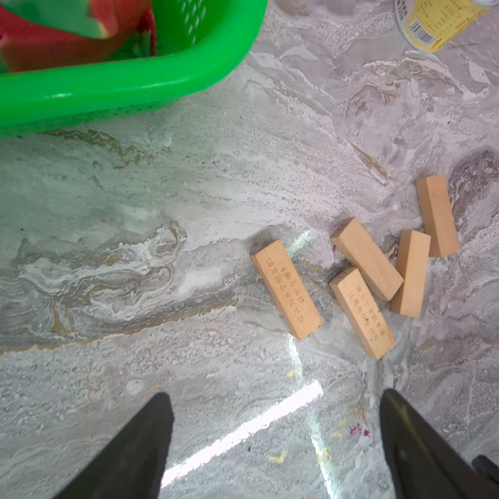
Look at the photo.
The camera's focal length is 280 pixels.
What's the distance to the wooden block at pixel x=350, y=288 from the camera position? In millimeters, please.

241 millimeters

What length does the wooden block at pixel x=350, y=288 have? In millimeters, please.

79 millimeters

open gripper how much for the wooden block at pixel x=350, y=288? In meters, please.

0.028 meters

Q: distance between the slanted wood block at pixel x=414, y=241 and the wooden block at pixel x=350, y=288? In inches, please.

3.1 inches

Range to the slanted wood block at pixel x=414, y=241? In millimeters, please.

264 millimeters

